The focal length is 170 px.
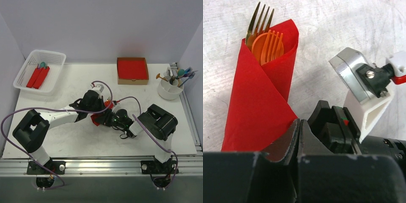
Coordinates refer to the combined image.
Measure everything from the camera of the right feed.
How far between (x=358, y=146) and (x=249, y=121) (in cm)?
9.6

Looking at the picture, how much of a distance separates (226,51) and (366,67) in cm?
15.6

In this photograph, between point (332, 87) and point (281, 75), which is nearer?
point (281, 75)

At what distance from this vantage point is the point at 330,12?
25.1cm

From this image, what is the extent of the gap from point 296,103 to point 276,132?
0.087m

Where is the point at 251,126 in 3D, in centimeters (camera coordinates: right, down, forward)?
(-4.7, 2.2, 14.9)

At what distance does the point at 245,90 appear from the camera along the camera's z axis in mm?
156

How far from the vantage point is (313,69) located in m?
0.241

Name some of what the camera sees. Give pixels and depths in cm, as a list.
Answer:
- silver fork (259, 19): 20.2 cm
- desk (350, 25): 26.9 cm
- napkin (259, 105): 15.3 cm
- orange utensil (268, 44): 19.7 cm

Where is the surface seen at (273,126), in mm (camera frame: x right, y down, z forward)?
(-28, 23, 150)

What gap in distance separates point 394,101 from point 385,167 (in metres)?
0.329

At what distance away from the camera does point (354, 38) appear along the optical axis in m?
0.273

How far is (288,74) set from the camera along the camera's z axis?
0.637ft

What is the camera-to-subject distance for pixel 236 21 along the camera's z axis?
0.196 metres

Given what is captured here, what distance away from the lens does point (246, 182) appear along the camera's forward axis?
31 mm

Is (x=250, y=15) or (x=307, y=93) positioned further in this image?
(x=307, y=93)

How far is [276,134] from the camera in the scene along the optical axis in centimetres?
14.9

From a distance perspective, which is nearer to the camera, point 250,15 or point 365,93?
point 365,93
